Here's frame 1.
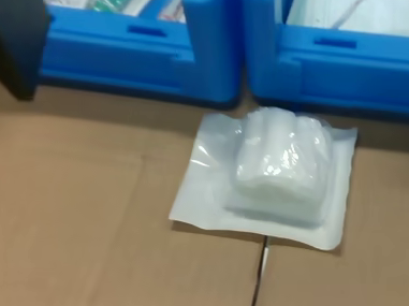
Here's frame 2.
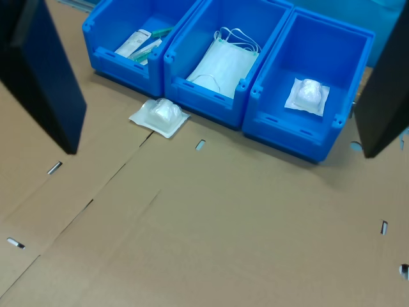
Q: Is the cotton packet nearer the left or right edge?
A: right
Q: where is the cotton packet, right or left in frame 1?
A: right
